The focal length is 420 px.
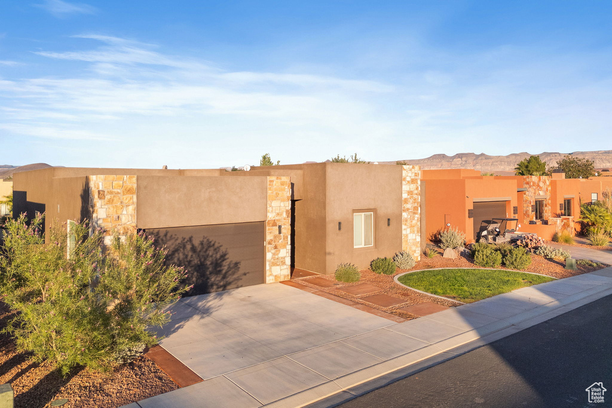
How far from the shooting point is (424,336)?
9109 millimetres

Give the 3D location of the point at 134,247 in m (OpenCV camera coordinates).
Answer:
(-3.14, 0.80, 7.71)

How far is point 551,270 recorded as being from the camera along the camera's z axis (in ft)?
53.2

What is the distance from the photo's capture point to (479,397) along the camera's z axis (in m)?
6.50

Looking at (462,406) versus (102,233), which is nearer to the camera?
(462,406)

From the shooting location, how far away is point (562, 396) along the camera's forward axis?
21.4 ft

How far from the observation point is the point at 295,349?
27.6 ft

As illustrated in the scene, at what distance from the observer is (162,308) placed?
766cm

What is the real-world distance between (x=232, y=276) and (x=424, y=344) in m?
6.55

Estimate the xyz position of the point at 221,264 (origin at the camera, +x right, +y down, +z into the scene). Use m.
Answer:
(-2.59, 1.85, 12.85)

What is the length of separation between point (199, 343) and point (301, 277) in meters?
6.38

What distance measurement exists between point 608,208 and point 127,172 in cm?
2711

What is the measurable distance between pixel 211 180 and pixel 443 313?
7460 mm

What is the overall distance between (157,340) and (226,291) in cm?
498

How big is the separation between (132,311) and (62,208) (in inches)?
304

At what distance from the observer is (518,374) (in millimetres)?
7305

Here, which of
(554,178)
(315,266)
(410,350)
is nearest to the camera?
(410,350)

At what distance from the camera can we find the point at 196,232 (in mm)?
12383

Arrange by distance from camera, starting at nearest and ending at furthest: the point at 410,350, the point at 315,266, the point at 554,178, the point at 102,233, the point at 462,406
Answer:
the point at 462,406 → the point at 410,350 → the point at 102,233 → the point at 315,266 → the point at 554,178

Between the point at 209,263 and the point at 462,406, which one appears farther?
the point at 209,263

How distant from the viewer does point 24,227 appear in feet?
24.0

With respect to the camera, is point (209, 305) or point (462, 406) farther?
point (209, 305)

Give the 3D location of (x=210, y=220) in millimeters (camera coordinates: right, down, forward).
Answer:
(-2836, 498, 12508)
